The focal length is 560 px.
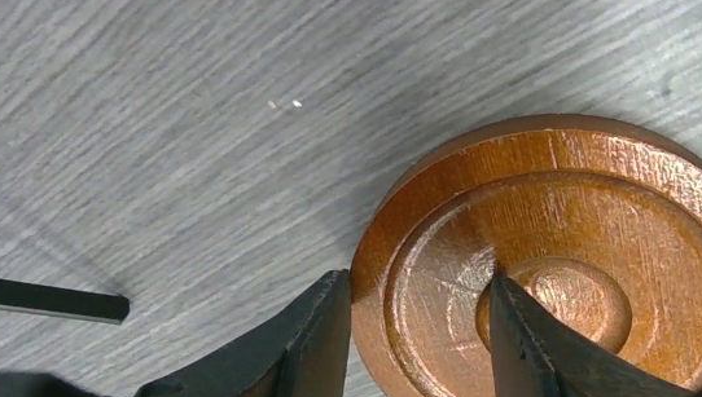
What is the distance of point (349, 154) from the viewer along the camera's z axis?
145mm

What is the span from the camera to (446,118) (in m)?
0.134

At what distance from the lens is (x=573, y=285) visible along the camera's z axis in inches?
5.38

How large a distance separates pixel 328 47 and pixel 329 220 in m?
0.047

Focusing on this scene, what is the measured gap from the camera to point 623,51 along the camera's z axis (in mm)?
115

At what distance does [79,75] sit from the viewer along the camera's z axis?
6.19 inches

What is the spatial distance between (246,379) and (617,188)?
0.297 feet

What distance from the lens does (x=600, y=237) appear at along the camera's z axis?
5.03 inches

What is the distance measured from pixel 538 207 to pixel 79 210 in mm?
134

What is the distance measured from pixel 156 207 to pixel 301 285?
0.047 meters

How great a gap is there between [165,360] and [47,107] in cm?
9.0

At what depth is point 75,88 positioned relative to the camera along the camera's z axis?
0.522 feet

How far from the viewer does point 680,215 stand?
120 millimetres

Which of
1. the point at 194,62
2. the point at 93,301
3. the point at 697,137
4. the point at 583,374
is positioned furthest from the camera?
the point at 93,301

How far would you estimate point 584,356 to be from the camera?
0.084m

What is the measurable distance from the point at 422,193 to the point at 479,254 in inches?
0.87

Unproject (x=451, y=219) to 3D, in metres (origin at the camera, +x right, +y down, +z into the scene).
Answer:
(0.025, 0.005, 0.138)

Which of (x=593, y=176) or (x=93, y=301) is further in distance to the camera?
(x=93, y=301)

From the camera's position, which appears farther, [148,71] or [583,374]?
[148,71]

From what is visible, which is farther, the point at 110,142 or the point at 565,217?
the point at 110,142

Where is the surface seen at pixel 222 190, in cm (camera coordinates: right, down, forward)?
(-3.5, -0.2, 16.1)

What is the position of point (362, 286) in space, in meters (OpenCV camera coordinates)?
(0.003, 0.024, 0.153)

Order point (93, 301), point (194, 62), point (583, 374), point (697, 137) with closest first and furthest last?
1. point (583, 374)
2. point (697, 137)
3. point (194, 62)
4. point (93, 301)
